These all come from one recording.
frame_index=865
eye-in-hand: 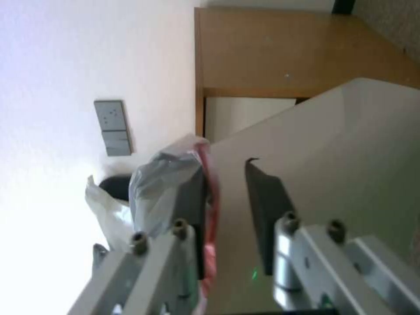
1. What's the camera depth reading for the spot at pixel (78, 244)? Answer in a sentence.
From the lens, the spot at pixel (78, 244) is about 1.08 m away.
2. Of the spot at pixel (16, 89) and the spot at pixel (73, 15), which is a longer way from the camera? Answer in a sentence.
Comparing how far the spot at pixel (16, 89) and the spot at pixel (73, 15) are from the camera, the farther is the spot at pixel (16, 89).
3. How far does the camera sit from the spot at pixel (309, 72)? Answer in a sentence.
The scene depth at the spot at pixel (309, 72) is 0.38 m.
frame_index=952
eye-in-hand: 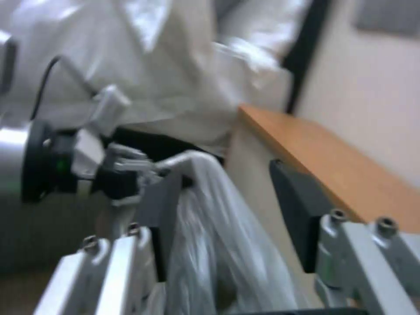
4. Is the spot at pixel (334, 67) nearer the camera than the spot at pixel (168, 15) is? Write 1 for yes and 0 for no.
0
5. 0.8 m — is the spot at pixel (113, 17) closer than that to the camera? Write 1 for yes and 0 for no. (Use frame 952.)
1
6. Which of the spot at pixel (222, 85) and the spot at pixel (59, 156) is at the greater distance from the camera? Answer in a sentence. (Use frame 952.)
Between the spot at pixel (59, 156) and the spot at pixel (222, 85), the one that lies farther from the camera is the spot at pixel (222, 85).
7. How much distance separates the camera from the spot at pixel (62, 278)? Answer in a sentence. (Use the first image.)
The scene depth at the spot at pixel (62, 278) is 1.23 m.
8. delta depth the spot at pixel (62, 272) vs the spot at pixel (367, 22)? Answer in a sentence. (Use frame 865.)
The range offset of the spot at pixel (62, 272) beyond the spot at pixel (367, 22) is 0.65 m.
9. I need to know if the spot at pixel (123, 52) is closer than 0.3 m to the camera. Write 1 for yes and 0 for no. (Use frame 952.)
0
